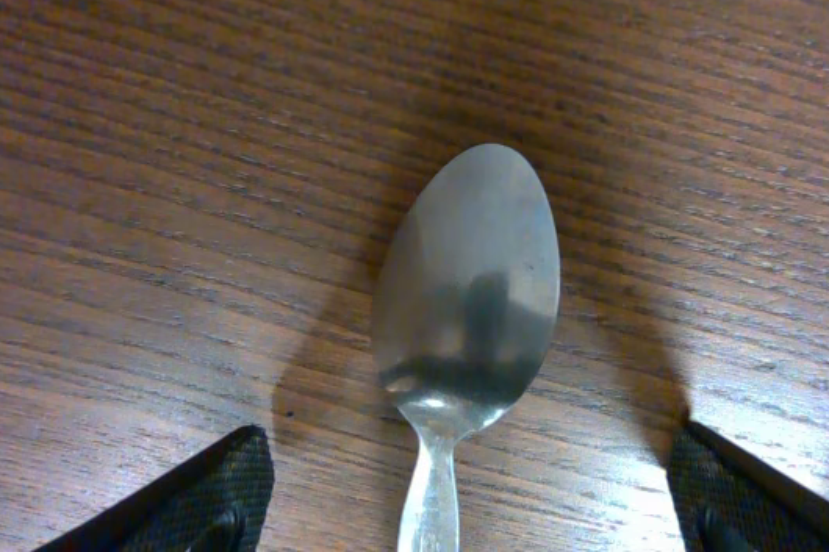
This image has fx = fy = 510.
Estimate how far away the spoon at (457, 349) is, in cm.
8.1
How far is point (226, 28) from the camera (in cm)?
7.8
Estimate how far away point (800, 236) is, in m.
0.084
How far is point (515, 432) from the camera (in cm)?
9.9
